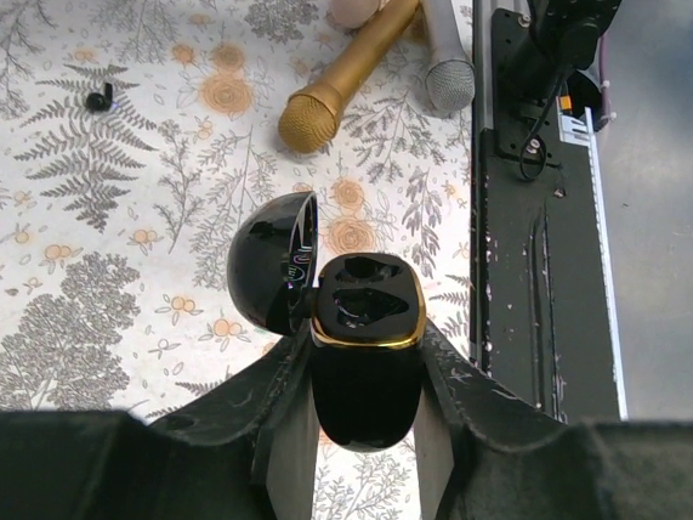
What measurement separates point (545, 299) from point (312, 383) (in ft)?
1.283

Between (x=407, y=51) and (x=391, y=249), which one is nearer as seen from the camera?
(x=391, y=249)

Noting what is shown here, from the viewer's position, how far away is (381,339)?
0.107 m

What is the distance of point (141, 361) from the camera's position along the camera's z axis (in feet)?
1.215

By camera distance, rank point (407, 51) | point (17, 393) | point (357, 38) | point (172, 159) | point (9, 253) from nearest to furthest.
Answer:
point (17, 393), point (9, 253), point (172, 159), point (357, 38), point (407, 51)

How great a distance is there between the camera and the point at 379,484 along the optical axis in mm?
370

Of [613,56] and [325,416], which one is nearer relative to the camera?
[325,416]

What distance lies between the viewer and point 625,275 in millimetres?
484

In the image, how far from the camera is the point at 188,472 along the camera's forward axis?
0.154 ft

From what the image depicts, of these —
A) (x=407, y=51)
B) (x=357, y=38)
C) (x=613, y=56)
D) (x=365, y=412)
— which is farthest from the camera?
(x=613, y=56)

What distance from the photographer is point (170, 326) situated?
384mm

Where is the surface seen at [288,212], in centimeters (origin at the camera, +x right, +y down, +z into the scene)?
(-1.3, -1.0, 11.5)

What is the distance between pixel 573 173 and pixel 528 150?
2.16 inches

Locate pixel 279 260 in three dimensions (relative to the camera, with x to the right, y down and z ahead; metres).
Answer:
(-0.013, 0.000, 0.106)

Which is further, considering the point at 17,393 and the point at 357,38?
the point at 357,38

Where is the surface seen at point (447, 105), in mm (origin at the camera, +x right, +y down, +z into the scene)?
(97, -148, 495)

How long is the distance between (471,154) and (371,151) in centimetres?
10.7

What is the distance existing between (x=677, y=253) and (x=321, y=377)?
52.6 cm

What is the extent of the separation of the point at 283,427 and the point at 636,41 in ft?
2.365

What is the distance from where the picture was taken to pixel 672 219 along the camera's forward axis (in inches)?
20.64

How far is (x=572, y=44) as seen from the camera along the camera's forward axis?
0.435 m

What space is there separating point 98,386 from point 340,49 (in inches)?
14.65

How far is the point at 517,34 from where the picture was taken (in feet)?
1.865
